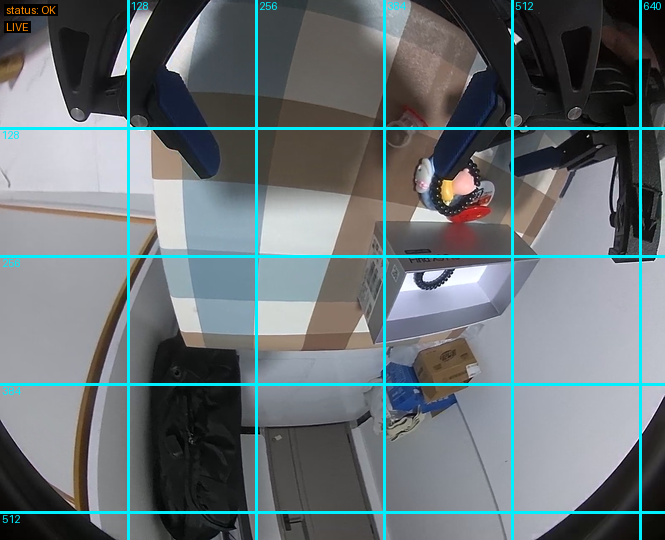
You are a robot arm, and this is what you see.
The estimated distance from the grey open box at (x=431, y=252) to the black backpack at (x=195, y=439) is forty-one centimetres.
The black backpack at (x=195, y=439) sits twenty-eight centimetres from the camera.
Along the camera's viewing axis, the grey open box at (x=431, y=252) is nineteen centimetres out.
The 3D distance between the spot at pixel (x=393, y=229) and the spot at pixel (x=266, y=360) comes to one hundred ten centimetres.
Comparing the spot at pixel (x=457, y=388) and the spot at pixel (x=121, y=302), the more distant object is the spot at pixel (x=457, y=388).
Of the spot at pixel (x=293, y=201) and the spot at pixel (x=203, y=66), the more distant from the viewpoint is the spot at pixel (x=293, y=201).
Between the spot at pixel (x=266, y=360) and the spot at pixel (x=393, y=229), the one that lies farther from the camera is the spot at pixel (x=266, y=360).
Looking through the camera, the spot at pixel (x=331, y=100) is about fifteen centimetres away.
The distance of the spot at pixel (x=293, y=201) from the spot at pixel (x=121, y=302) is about thirty-three centimetres.
